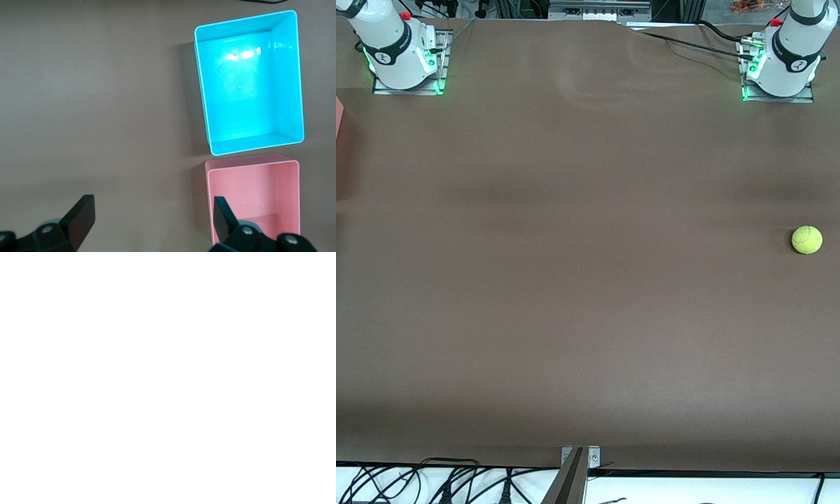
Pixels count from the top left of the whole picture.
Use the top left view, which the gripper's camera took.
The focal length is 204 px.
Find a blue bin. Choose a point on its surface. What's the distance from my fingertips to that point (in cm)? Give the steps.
Where the fingertips would meet: at (155, 200), depth ~ 16.4 cm
Blue bin: at (249, 81), depth ~ 58.5 cm
Ahead = object depth - fingertip depth = 58.5 - 16.4 = 42.1 cm
Right of the fingertips ~ 24.3 cm
Down from the fingertips ~ -19.0 cm
Distance = sqrt(ahead**2 + right**2 + down**2) = sqrt(42.1**2 + 24.3**2 + (-19.0)**2) = 52.2 cm
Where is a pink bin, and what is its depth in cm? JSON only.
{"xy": [252, 199], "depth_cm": 64.0}
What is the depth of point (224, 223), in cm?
11.9
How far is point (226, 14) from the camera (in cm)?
55.6
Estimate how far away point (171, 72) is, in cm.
58.2
